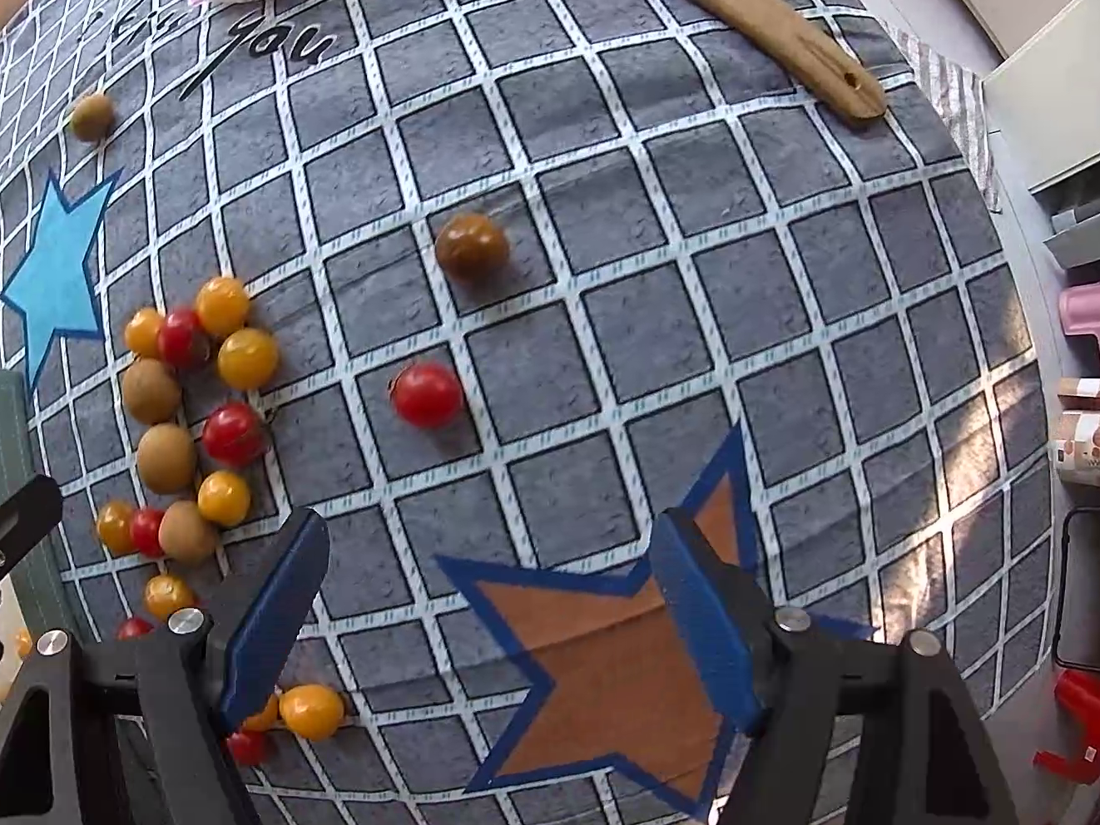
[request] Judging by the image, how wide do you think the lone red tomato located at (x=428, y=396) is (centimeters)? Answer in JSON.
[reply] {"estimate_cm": 2}
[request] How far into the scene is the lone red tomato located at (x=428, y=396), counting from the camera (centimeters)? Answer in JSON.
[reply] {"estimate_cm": 15}
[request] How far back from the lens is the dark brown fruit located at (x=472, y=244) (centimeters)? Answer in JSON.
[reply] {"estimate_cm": 15}
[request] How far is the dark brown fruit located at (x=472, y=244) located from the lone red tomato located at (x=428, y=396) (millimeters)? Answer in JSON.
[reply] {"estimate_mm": 46}
